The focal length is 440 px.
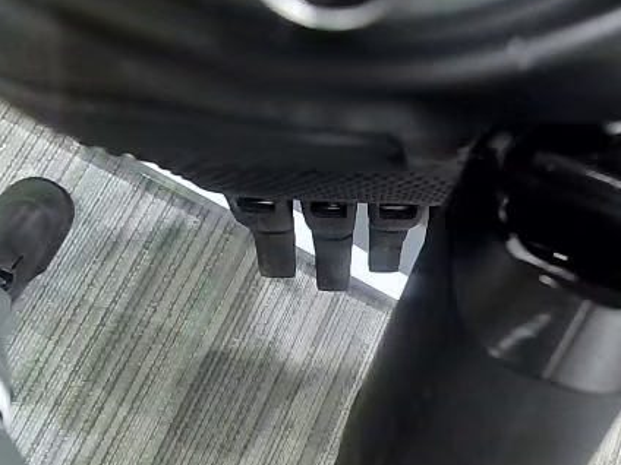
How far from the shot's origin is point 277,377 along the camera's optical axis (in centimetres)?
59.0

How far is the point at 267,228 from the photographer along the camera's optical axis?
0.465ft

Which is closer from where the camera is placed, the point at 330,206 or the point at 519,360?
the point at 519,360

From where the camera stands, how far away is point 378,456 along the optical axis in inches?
2.84

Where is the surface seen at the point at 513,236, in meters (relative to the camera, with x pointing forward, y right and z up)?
(0.056, 0.027, 0.000)

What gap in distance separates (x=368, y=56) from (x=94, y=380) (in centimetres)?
57.5

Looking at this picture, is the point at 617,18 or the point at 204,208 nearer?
the point at 617,18

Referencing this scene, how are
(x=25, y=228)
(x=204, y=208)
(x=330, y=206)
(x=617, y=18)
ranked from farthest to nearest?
(x=204, y=208)
(x=25, y=228)
(x=330, y=206)
(x=617, y=18)

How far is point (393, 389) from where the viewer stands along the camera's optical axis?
70mm

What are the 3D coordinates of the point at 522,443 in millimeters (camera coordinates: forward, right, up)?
(57, 30, -30)

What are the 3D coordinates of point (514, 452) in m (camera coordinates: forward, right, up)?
(0.058, 0.029, -0.032)

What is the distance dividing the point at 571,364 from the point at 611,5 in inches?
1.60

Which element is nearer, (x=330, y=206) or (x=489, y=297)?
(x=489, y=297)

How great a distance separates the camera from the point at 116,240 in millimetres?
555

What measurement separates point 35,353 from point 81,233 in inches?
5.40

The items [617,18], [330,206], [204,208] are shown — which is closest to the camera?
[617,18]

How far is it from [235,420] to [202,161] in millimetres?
567

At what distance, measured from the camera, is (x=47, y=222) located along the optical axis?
0.52 meters

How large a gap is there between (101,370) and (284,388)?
0.696 feet

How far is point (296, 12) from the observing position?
49 mm

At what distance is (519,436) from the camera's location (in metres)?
0.06

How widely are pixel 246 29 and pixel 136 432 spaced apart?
0.58 m

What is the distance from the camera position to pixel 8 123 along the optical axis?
1.771 ft
